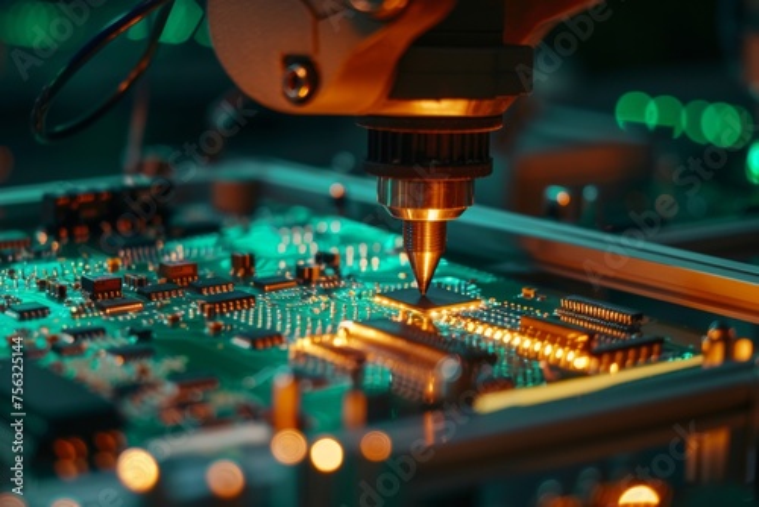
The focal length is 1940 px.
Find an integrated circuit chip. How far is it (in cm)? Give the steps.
Position in the image: (427, 301)
Opposite edges: (375, 298), (478, 302)
Apparent size = √((478 − 375)² + (302 − 298)²) = 103 px
Actual size ≈ 1.8 cm
Distance from the camera = focal length × actual size / apparent size = 1940 × 1.8 / 103 = 33.9 cm
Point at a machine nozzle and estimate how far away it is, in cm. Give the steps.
Position in the image: (427, 178)
Opposite edges: (422, 295), (433, 119)
Apparent size = √((433 − 422)² + (295 − 119)²) = 176 px
Actual size ≈ 3.0 cm
Distance from the camera = focal length × actual size / apparent size = 1940 × 3.0 / 176 = 33.1 cm
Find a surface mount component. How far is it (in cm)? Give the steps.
Position in the image: (418, 358)
Opposite edges: (340, 328), (474, 378)
Apparent size = √((474 − 340)² + (378 − 328)²) = 143 px
Actual size ≈ 2.3 cm
Distance from the camera = focal length × actual size / apparent size = 1940 × 2.3 / 143 = 31.2 cm
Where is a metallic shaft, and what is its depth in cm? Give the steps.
Position in the image: (424, 249)
Opposite edges: (422, 295), (424, 220)
Apparent size = √((424 − 422)² + (295 − 220)²) = 75 px
Actual size ≈ 1.3 cm
Distance from the camera = focal length × actual size / apparent size = 1940 × 1.3 / 75 = 33.6 cm
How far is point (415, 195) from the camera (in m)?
0.330
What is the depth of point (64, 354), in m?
0.309
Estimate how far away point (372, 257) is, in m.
0.380
